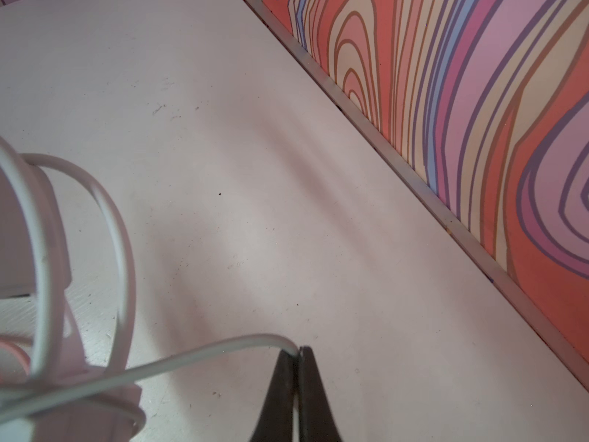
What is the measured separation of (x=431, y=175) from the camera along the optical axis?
327mm

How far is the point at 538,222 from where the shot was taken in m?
0.248

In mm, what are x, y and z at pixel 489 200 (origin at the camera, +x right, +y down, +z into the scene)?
(220, -22, 278)

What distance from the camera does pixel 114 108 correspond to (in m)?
0.337

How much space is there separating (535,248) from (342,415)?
0.257 metres

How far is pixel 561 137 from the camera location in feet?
0.665

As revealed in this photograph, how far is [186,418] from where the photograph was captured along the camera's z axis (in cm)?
22.8

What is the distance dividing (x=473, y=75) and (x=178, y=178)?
33.0cm

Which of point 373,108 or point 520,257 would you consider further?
point 373,108

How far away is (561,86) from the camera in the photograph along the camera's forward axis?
18.8 centimetres

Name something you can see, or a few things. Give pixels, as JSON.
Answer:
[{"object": "grey cord", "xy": [194, 355]}]

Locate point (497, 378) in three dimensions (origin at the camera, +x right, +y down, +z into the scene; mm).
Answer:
(204, 148, 248)

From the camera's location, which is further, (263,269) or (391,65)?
(391,65)

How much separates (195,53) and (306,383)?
441 mm

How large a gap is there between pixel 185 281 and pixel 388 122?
320 mm

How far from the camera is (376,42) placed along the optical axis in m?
0.298

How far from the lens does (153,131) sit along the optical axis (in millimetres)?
327

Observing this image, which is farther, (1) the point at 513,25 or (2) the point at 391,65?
(2) the point at 391,65
